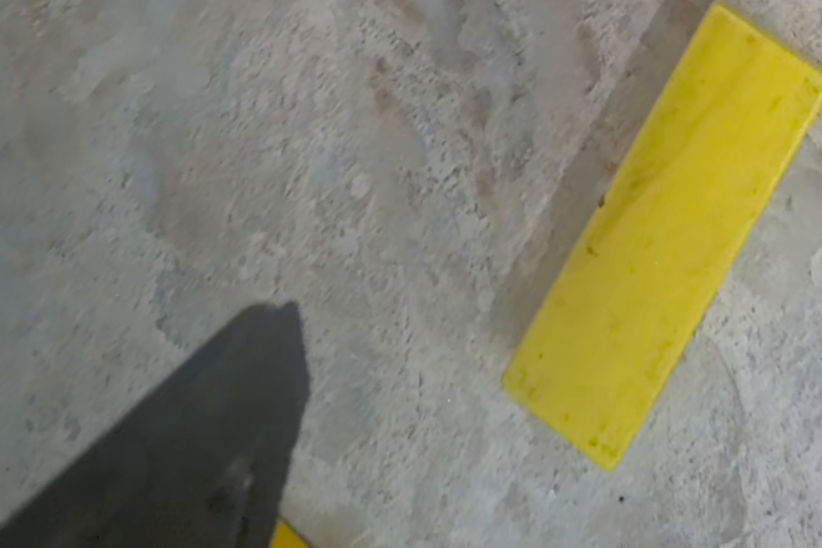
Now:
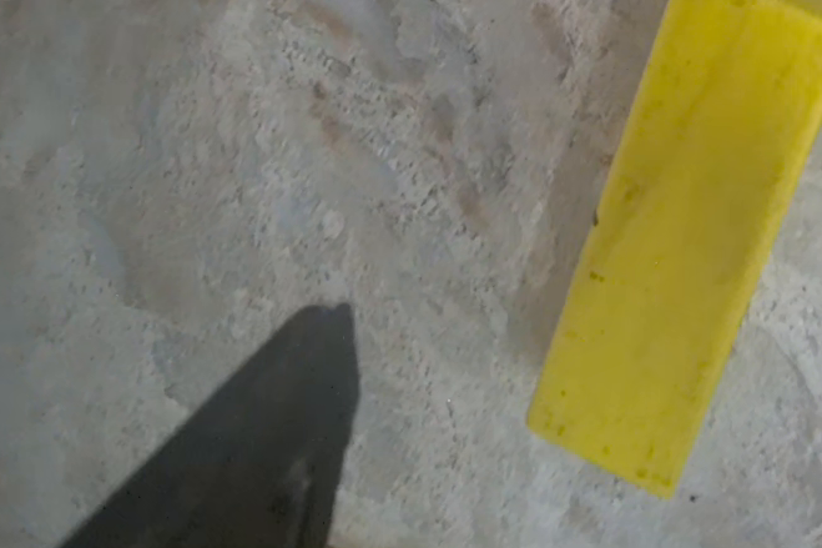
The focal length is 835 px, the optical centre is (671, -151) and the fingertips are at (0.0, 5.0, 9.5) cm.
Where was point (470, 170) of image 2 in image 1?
[493, 156]
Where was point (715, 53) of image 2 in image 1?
[725, 77]
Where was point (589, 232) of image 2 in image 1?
[592, 214]
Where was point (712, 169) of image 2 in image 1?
[706, 173]
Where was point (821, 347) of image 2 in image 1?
[758, 366]
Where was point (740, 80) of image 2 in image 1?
[741, 102]
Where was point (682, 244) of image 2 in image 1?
[669, 234]
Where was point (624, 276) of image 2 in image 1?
[615, 255]
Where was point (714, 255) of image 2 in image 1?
[692, 249]
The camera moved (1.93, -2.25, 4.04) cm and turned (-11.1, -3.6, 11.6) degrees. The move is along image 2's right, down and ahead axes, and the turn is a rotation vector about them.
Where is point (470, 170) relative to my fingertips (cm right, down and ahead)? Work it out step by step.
Match in image 1: (493, 156)
Lens distortion: small
Without the rotation = (493, 156) rotated by (11.1, 3.6, -11.6) degrees = (600, 4)
Shift in y = 4 - 170 = -166 px
Pixels from centre = 4 - (-151) = 155 px
Depth = (focal length × move down - pixels from centre × move ahead) / shift = (835 × (-2.25) - 155 × 4.04) / (-166) = (-1878.75 - 626.2) / (-166) = -2504.95 / (-166) = 15.1 cm
Right of the camera ≈ -3.6 cm
Down from the camera ≈ 5.4 cm
From the fingertips = (right, down, depth) - fingertips = (-3.6, 5.4, 15.1) - (0.0, 5.0, 9.5) = (-3.6, 0.4, 5.6) cm
If I closed now, would that point be between the fingertips? no
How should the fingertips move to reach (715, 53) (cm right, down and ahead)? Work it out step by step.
Match in image 1: (725, 77)
Lens distortion: small
Without the rotation = (725, 77) rotated by (11.1, 3.6, -11.6) degrees = (803, -108)
Shift in y = -108 - 53 = -161 px
Pixels from centre = -108 - (-151) = 43 px
Depth = (focal length × move down - pixels from centre × move ahead) / shift = (835 × (-2.25) - 43 × 4.04) / (-161) = (-1878.75 - 173.72) / (-161) = -2052.47 / (-161) = 12.7 cm
Right of the camera ≈ 0.7 cm
Down from the camera ≈ 2.9 cm
From the fingertips = (right, down, depth) - fingertips = (0.7, 2.9, 12.7) - (0.0, 5.0, 9.5) = (0.7, -2.1, 3.2) cm
If I closed now, would that point be between the fingertips? no
